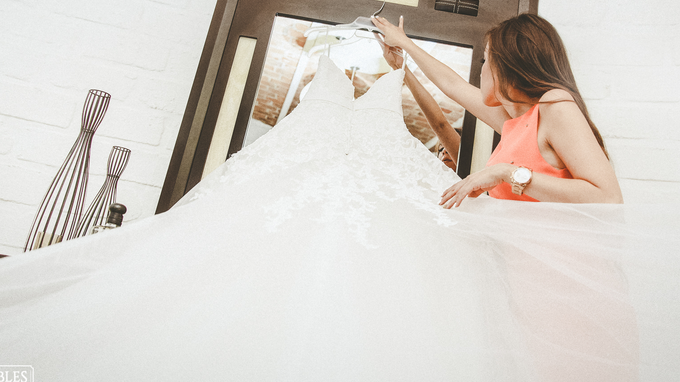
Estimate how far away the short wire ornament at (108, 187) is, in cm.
134.6
